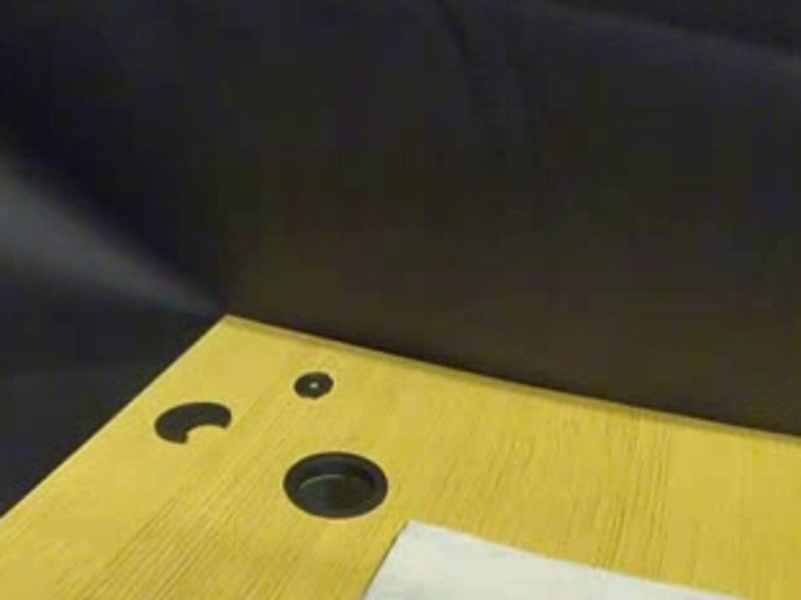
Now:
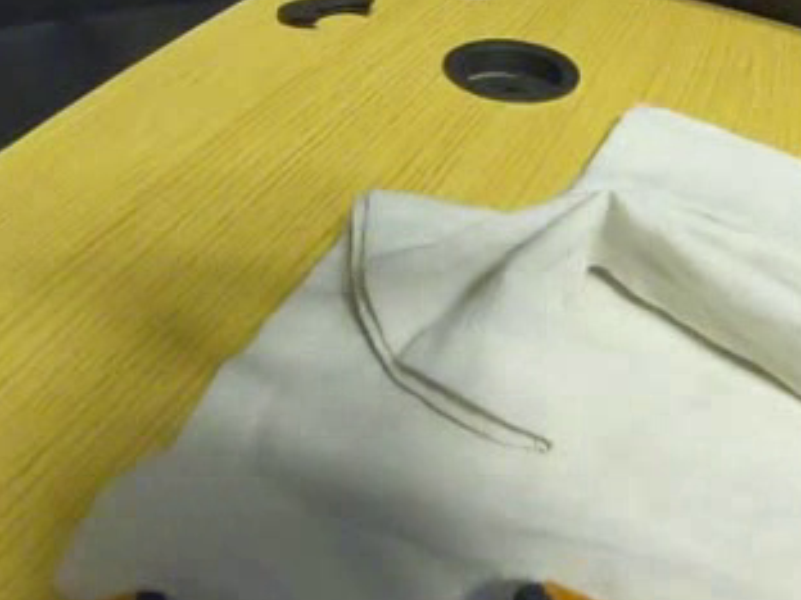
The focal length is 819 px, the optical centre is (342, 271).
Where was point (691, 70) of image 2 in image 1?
[480, 467]
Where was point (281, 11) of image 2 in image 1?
[159, 421]
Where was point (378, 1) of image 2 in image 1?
[235, 411]
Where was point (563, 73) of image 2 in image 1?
[377, 479]
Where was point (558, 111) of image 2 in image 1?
[368, 525]
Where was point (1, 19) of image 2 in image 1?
out of view
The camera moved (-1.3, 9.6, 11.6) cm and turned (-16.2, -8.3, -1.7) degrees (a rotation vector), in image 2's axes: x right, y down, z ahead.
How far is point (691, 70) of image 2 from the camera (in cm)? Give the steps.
Match in image 1: (480, 467)
Lens distortion: too large to triangulate
Estimated depth: about 31.3 cm
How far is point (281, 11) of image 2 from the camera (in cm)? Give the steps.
Match in image 1: (159, 421)
Lens distortion: too large to triangulate
Estimated depth: about 36.3 cm
